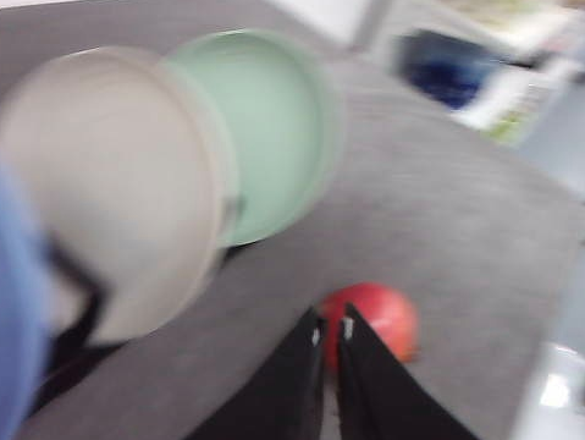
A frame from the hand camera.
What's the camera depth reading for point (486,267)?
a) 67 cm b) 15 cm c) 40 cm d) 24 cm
a
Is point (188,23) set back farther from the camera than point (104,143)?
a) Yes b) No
a
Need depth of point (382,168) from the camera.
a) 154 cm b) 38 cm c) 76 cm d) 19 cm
c
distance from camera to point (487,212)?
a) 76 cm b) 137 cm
a
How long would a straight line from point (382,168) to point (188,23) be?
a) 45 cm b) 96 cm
a
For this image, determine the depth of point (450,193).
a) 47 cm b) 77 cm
b
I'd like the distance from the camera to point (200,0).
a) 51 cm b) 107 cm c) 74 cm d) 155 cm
b
